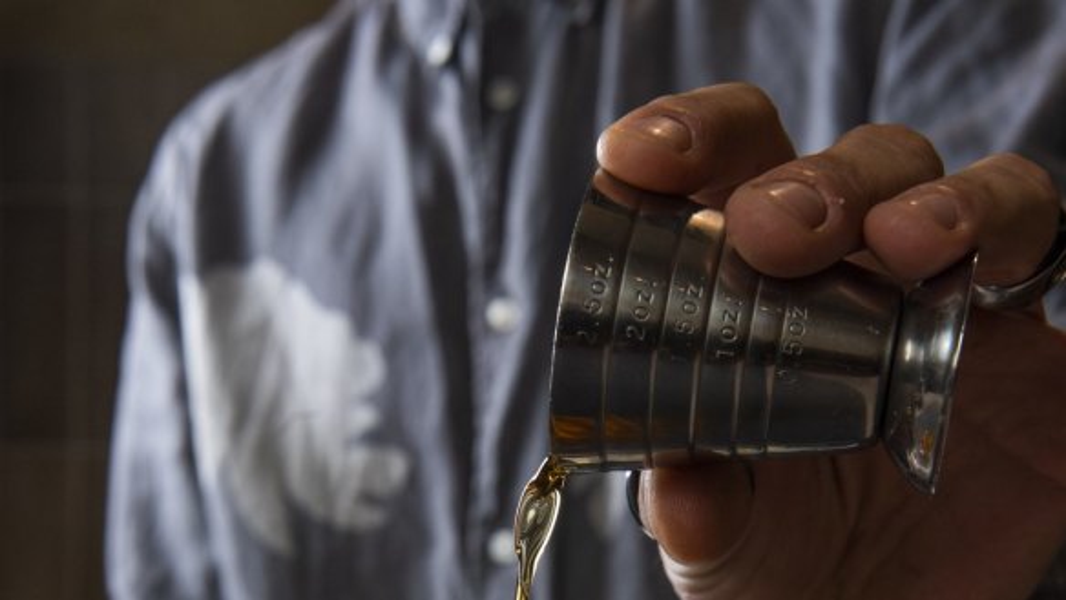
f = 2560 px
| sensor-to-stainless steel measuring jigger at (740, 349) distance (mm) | 456 |
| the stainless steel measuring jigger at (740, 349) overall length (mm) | 71 |
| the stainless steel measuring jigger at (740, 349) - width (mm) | 43 |
